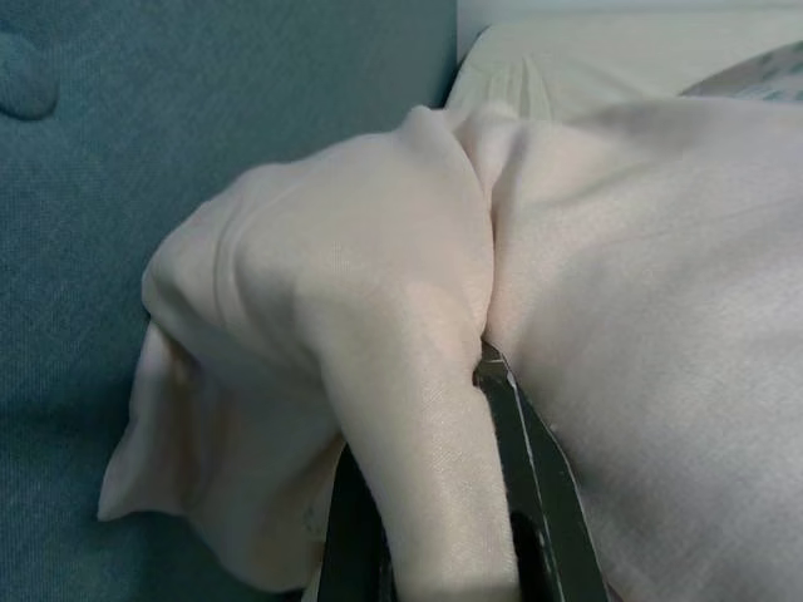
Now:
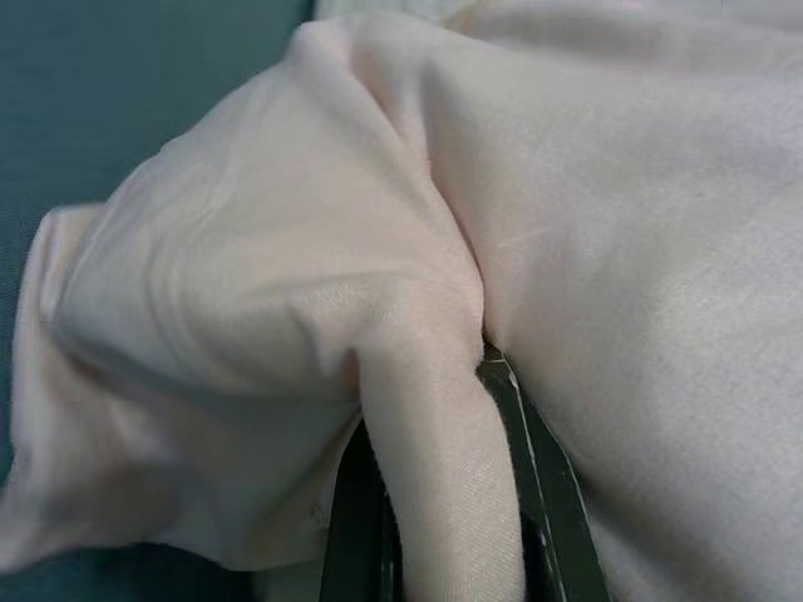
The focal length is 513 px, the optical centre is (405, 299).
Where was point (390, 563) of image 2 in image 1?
on the gripper
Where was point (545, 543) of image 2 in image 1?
on the gripper
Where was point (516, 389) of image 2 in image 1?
on the gripper
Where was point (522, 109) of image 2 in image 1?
hidden
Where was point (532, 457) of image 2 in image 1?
on the gripper
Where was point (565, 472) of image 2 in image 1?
on the gripper
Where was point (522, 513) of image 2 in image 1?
on the gripper
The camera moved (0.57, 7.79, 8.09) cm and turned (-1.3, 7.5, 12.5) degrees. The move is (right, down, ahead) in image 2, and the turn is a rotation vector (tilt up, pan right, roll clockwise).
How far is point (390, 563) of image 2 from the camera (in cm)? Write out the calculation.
Same point in image 1: it moves with the camera, so can't triangulate
Depth ≈ 6.2 cm
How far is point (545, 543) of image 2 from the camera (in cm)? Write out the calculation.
Same point in image 1: it moves with the camera, so can't triangulate
Depth ≈ 6.0 cm
